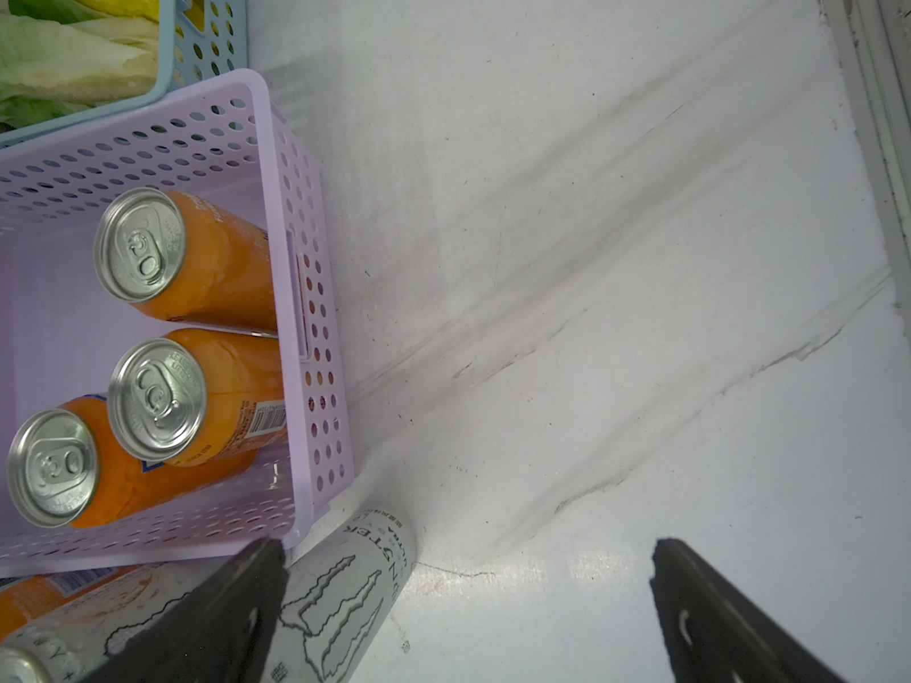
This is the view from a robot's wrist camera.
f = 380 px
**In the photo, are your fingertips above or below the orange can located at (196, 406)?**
below

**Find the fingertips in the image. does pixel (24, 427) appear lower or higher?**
higher

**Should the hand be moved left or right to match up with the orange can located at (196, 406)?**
left

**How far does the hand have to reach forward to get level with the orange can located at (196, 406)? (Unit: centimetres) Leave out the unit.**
8.3

